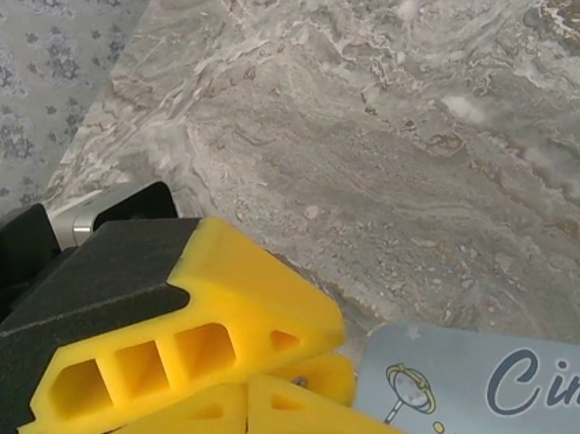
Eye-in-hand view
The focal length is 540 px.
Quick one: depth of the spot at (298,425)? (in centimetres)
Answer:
~7.5 centimetres
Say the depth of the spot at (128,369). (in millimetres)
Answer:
~97 millimetres
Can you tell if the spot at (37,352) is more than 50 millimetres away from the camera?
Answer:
Yes
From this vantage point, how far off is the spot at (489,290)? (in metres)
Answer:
~0.278 metres
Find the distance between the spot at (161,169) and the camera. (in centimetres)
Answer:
~46.7 centimetres
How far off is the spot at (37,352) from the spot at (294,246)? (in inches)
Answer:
~10.4 inches
